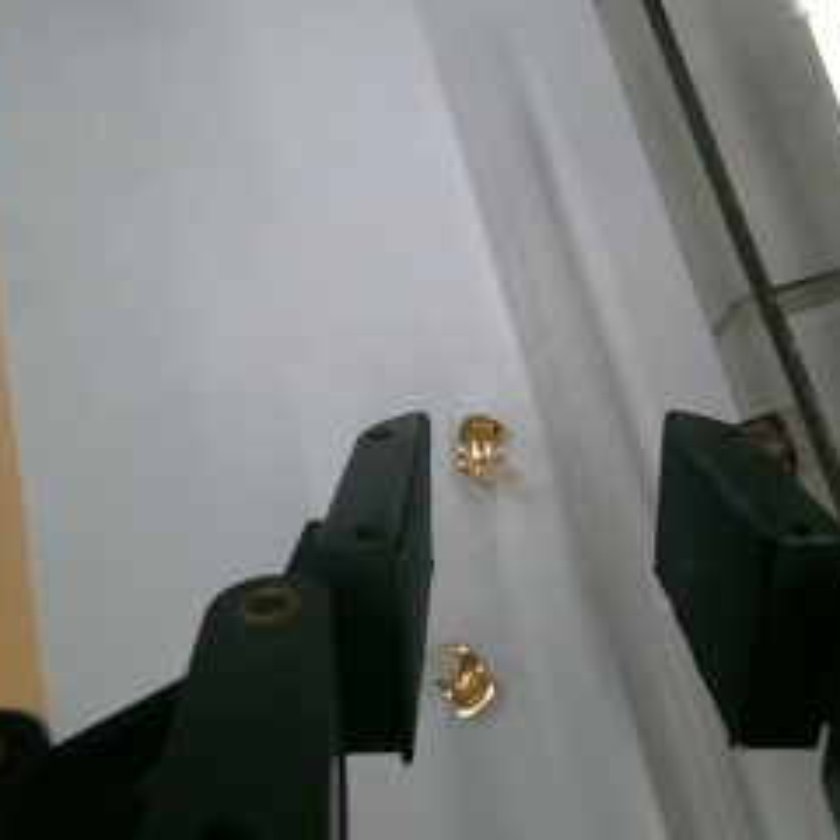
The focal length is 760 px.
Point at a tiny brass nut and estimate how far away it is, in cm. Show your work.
Pixel: (460, 673)
Edges: (441, 649), (483, 705)
Size in the image = √((483 - 441)² + (705 - 649)²) = 70 px
Physical size ≈ 1.4 cm
Distance from the camera = focal length · physical size / size in the image = 760 · 1.4 / 70 = 15.2 cm
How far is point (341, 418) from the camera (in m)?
0.17
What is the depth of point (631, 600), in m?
0.16
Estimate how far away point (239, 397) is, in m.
0.17
